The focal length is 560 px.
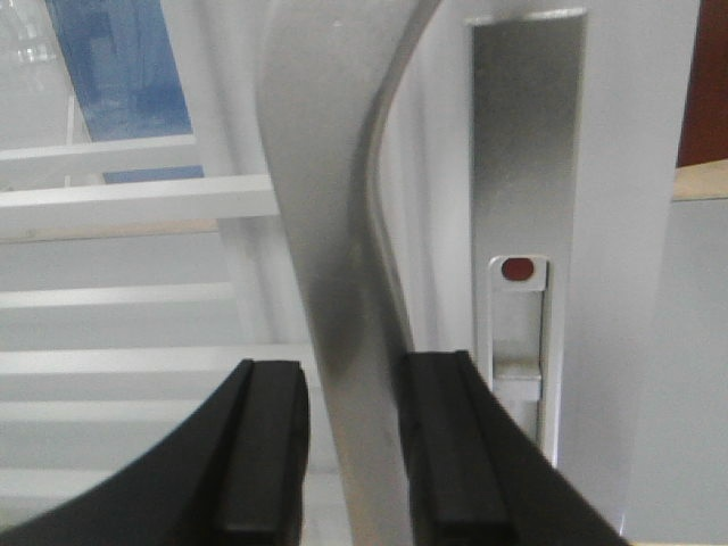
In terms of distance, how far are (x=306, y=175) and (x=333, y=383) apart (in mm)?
45

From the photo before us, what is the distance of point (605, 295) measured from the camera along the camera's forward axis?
8.91 inches

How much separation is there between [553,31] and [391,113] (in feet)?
0.212

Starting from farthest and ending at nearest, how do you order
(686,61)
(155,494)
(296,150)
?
(686,61), (296,150), (155,494)

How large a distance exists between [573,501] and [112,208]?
17.8cm

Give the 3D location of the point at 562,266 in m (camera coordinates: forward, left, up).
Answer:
(0.204, -0.075, -0.006)

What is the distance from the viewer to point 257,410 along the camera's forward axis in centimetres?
9.2

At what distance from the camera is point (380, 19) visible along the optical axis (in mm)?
80

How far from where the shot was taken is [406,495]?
13.0 centimetres

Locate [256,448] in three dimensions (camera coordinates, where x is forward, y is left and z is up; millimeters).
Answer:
(84, 15, -30)

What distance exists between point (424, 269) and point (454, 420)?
6.12 inches

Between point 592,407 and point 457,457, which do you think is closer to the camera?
point 457,457

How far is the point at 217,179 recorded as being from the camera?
0.679 feet

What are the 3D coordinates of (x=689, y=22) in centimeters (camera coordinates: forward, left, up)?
(16.9, -10.0, 6.8)

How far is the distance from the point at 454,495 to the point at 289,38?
6.6 centimetres

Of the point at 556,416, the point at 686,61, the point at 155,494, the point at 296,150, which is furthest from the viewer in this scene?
the point at 556,416

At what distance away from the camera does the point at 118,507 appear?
66mm

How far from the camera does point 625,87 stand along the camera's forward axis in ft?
0.619

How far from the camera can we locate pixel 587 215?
21.2 centimetres

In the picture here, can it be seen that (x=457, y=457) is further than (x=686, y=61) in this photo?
No

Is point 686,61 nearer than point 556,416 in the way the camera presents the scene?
Yes

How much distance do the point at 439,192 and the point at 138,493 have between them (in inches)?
6.81

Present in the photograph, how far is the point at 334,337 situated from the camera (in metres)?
0.109
